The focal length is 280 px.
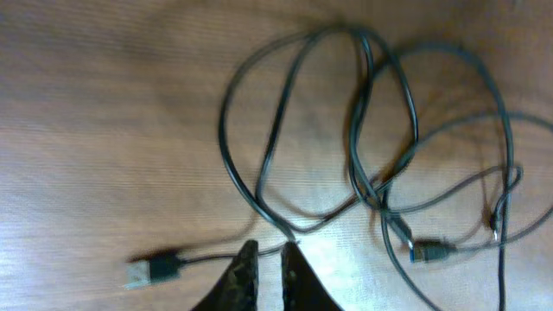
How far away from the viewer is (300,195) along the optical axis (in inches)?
7.18

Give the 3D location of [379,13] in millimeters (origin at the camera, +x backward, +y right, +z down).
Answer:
(-163, 60, -84)

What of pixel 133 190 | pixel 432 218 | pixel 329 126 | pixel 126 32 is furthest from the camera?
pixel 432 218

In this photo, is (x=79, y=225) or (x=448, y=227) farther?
(x=448, y=227)

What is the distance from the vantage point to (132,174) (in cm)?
14.8

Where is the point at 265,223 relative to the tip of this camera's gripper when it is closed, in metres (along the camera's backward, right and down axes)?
(-0.085, -0.007, 0.010)

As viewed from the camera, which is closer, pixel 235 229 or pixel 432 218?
pixel 235 229

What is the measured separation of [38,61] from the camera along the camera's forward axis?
0.123m

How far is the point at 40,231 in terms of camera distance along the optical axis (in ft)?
0.466

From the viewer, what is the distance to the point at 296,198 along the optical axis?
18.2 cm

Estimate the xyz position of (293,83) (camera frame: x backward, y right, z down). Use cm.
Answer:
(-16.0, 0.9, -4.1)

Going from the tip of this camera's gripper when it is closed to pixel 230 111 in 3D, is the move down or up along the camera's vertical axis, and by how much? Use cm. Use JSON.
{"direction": "up", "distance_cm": 5.8}

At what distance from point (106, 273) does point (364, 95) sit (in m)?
0.185

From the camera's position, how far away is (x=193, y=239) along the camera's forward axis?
0.169 m

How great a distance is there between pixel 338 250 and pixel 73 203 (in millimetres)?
169

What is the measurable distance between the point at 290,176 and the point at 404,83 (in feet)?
0.312

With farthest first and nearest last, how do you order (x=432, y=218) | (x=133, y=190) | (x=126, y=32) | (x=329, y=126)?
(x=432, y=218) → (x=329, y=126) → (x=133, y=190) → (x=126, y=32)

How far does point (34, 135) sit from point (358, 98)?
6.76 inches

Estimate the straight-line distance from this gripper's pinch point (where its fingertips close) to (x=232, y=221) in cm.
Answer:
8.3

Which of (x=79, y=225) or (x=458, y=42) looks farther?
(x=458, y=42)

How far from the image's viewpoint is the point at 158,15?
5.16 inches

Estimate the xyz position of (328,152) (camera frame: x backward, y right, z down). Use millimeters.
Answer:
(-180, 33, -2)

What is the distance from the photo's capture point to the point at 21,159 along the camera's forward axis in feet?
0.430

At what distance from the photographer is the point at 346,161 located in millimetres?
186

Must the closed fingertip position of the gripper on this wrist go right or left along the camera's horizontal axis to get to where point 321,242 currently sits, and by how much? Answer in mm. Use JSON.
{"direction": "right", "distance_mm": 33}

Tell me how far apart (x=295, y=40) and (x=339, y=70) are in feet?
0.104
